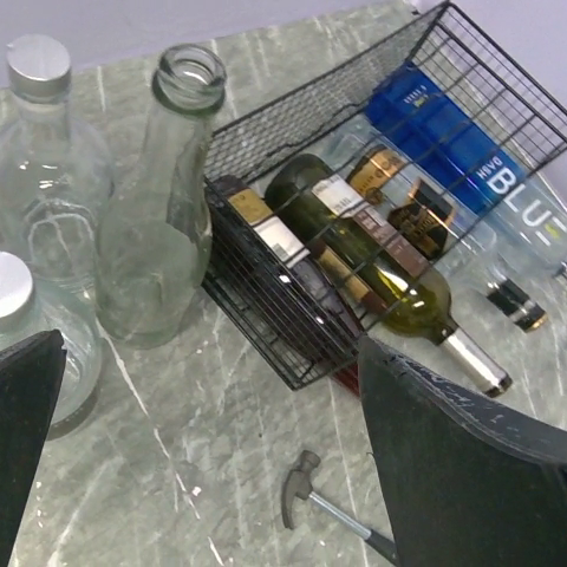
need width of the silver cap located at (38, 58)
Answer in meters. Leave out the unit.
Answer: 0.031
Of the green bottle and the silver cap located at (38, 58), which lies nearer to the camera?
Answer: silver cap
